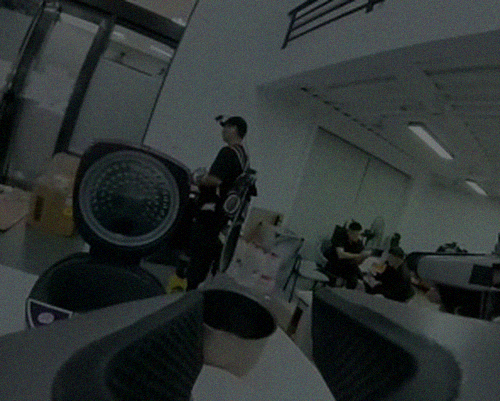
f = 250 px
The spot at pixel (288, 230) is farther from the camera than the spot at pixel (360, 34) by 205 cm.
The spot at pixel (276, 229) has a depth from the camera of 356 cm.
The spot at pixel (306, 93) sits 359 cm from the camera.
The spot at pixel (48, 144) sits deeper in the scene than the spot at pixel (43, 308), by 231 cm.
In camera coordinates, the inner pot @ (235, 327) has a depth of 74 cm.
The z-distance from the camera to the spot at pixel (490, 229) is 405 cm.
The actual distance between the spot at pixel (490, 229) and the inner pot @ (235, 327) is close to 593 cm.
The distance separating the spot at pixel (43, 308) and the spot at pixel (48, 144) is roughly 327 cm.
